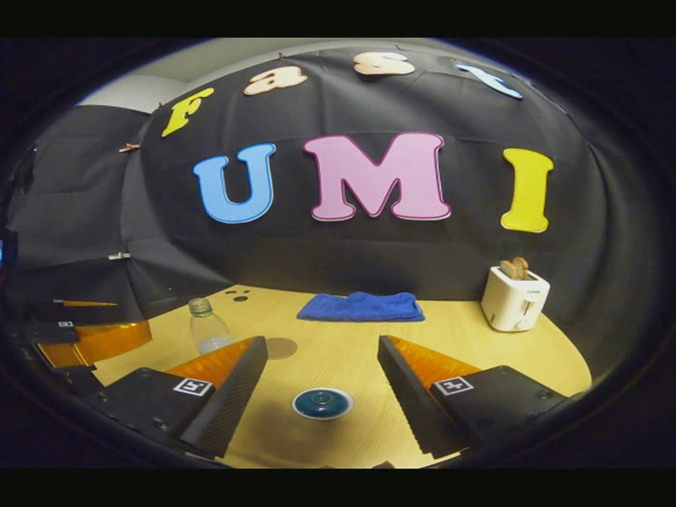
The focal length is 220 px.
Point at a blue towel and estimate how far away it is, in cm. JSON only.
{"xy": [363, 307], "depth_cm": 63.5}
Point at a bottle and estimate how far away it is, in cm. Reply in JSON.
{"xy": [210, 333], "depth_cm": 26.9}
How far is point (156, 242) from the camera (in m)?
0.821
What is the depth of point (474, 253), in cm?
54.8
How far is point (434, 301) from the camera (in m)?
0.663
